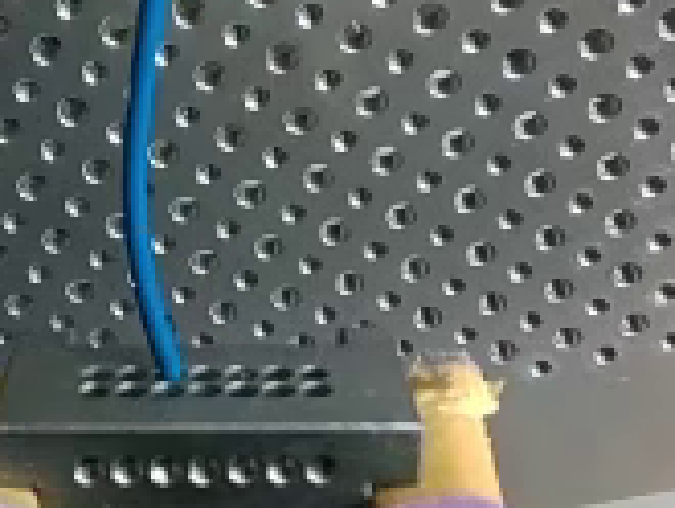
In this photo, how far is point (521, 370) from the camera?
40.4 cm

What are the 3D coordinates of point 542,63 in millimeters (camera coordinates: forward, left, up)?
(338, -54, 51)

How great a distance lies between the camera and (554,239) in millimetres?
376

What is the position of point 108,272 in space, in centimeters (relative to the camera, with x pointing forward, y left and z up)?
(36.8, 6.9, -0.6)

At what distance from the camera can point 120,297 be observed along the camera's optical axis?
0.374 m

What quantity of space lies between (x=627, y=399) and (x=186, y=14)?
0.196 m

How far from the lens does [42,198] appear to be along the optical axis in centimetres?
35.0

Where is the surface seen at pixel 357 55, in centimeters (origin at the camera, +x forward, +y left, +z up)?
(33.2, -0.5, 5.3)

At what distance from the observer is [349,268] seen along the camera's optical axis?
37.5 cm

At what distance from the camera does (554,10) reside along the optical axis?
1.088ft

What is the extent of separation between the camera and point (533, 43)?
334 mm

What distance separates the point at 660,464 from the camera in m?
0.434

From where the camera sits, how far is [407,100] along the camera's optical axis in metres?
0.341
